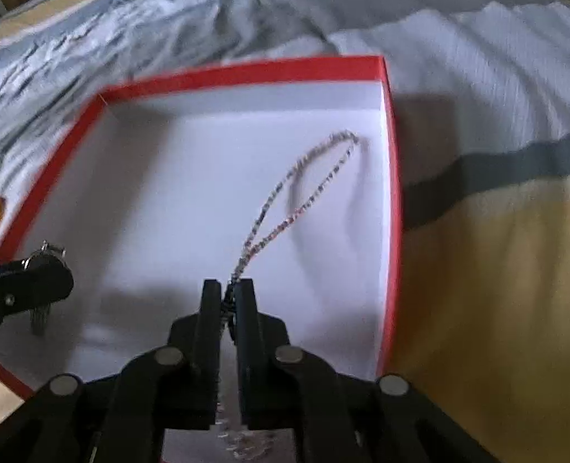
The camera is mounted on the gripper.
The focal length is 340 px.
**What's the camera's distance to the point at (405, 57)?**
21.6 centimeters

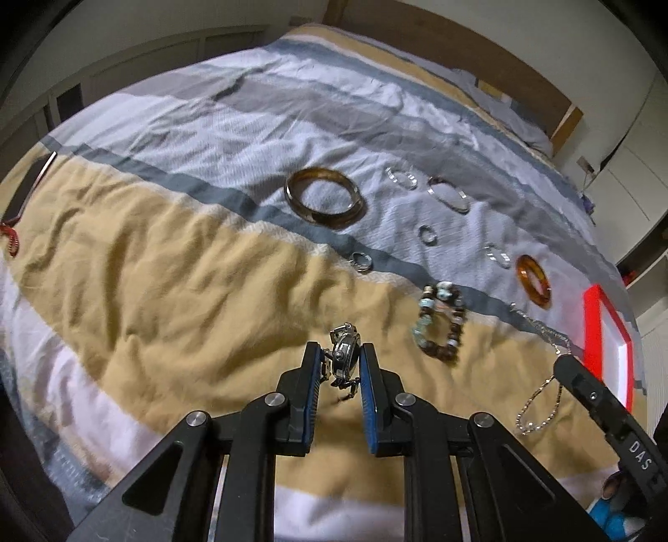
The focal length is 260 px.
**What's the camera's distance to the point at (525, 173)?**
56.8 centimeters

